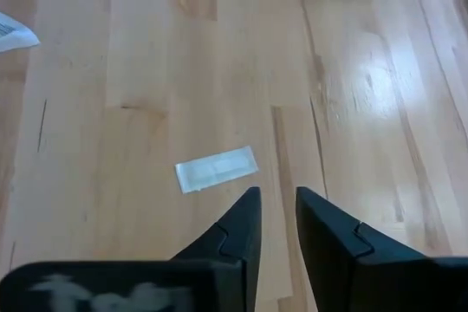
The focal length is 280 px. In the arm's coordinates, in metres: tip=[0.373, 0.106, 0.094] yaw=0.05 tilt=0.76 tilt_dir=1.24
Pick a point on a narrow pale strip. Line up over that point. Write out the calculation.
Narrow pale strip: pixel (216, 168)
Going straight down, the gripper lands at: (223, 227)
Error right in the picture ≈ -0.008 m
Error up in the picture ≈ 0.043 m
Picture right, in the arm's axes = (cos(yaw), sin(yaw)) = (cos(0.05), sin(0.05)) = (0.999, 0.050)
Picture up, in the arm's axes = (-sin(yaw), cos(yaw)) = (-0.050, 0.999)
Move = error right × picture right + error up × picture up = -0.008 × (0.999, 0.050) + 0.043 × (-0.050, 0.999) = (-0.010, 0.043) m
Goal = tip + move = (0.373, 0.106) + (-0.010, 0.043) = (0.363, 0.149) m
Length of the move = √((-0.010)² + 0.043²) = 0.044 m
Lined up before the move (within 0.02 m)? 0.044 ≥ 0.02, so no
